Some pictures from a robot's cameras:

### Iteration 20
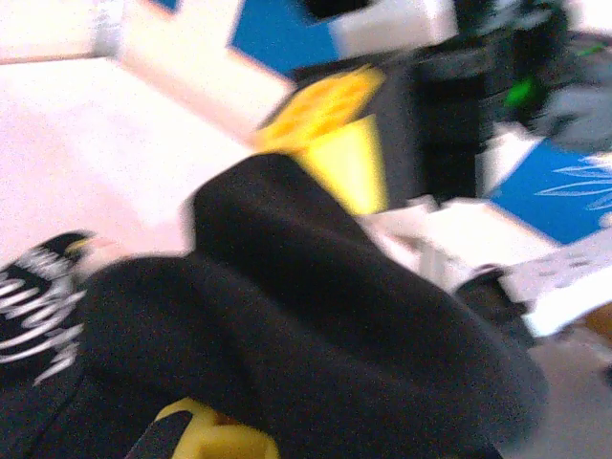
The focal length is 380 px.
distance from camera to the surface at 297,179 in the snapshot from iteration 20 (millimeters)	125
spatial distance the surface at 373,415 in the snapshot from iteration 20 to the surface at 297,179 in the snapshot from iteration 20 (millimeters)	80

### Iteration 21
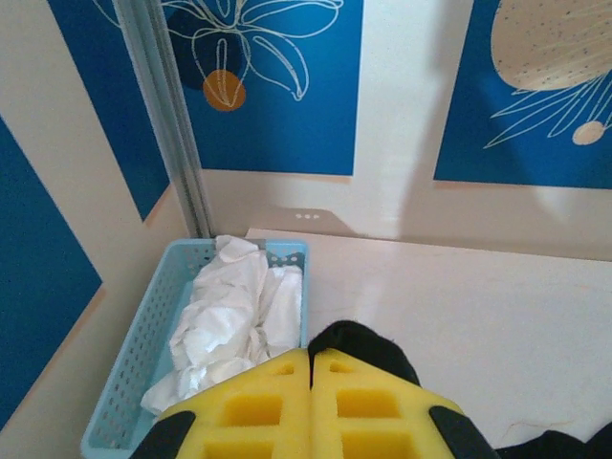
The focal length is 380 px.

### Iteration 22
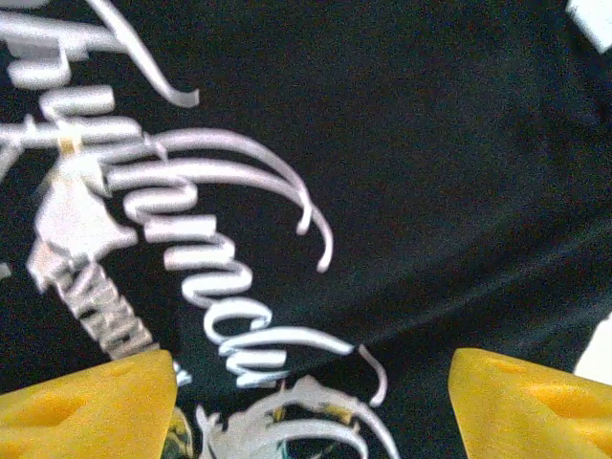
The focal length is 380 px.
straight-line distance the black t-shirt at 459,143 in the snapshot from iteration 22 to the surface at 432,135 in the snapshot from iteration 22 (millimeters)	13
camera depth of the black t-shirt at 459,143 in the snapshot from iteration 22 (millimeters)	153
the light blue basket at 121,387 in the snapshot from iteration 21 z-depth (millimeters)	409
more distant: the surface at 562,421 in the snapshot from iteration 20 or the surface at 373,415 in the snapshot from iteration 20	surface at 562,421 in the snapshot from iteration 20
